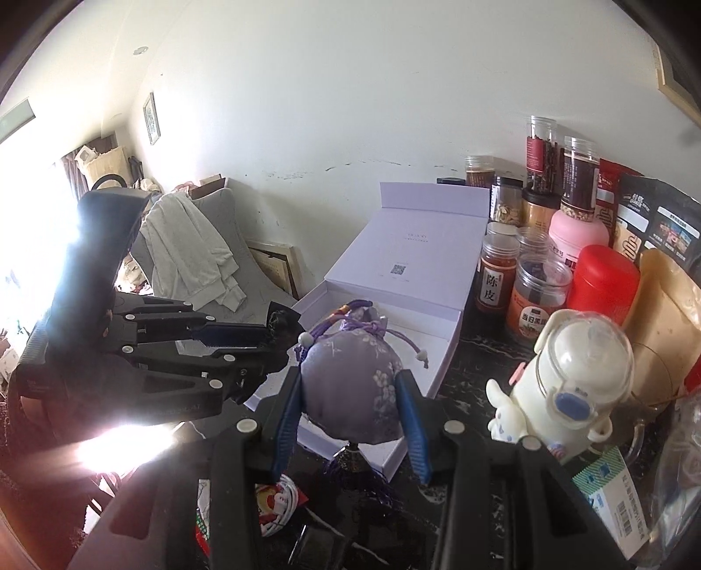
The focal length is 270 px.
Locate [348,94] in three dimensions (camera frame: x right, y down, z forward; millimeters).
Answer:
(0, -505, 510)

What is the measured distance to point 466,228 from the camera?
0.428 m

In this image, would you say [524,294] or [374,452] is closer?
[374,452]

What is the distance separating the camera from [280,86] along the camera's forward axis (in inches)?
23.21

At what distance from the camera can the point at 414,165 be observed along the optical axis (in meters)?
0.533

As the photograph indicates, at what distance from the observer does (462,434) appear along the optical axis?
0.072 metres

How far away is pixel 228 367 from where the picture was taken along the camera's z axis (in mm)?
139

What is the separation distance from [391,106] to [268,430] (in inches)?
24.87

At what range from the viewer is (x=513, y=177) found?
0.409 m

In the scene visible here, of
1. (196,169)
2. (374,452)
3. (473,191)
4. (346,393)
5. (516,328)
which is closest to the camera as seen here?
(346,393)

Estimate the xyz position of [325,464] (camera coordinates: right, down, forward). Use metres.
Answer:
(-0.025, 0.172, 0.250)

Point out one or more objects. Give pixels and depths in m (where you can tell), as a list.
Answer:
- white bottle (578,372)
- lilac sachet (350,385): 0.110 m

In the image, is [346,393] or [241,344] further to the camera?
[241,344]

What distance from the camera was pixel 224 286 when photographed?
0.896 metres

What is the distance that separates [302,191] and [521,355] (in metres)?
0.740

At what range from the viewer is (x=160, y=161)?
1423 millimetres

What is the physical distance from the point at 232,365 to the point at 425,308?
0.276 meters

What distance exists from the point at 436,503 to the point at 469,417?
0.355ft
